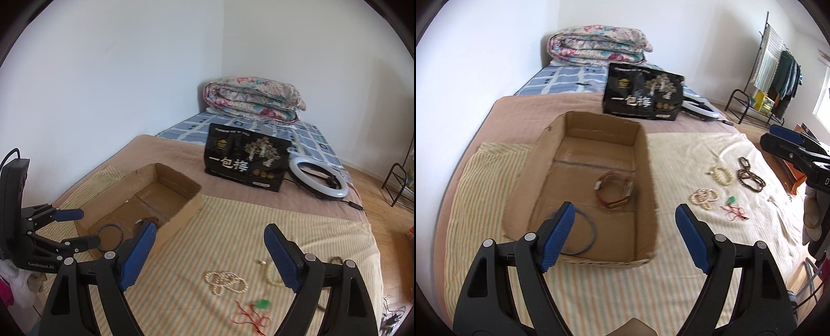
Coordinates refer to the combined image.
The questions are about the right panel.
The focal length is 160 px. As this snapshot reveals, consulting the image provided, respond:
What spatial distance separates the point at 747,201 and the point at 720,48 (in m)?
2.036

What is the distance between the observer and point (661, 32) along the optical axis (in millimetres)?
1189

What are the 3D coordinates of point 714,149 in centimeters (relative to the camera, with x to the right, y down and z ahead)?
(26.0, -3.9, 40.4)

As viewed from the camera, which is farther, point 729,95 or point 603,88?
point 729,95

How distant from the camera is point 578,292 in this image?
0.145m

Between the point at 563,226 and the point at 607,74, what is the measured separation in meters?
0.390

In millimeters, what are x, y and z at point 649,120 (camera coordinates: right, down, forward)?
(77, -126, 460)

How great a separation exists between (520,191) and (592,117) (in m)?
0.201

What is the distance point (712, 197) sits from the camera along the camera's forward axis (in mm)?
283

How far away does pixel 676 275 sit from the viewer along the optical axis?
17.5cm

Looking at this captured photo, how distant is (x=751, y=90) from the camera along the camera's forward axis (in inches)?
59.21

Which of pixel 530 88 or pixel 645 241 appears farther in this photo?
pixel 530 88

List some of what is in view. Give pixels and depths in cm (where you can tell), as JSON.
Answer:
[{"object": "brown blanket", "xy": [540, 109], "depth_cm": 41.9}, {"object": "red-strap watch", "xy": [614, 191], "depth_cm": 25.7}, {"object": "blue checked sheet", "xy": [563, 80], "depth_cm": 67.4}, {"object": "pearl strand", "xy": [704, 198]}, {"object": "striped yellow cloth", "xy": [613, 290], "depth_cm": 15.5}, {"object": "grey bangle", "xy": [582, 232]}]

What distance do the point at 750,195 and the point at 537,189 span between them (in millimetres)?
463

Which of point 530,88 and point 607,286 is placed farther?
point 530,88

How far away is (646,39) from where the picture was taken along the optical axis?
88.2cm

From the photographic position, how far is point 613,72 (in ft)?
1.215

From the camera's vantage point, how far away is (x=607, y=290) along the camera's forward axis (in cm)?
15.4
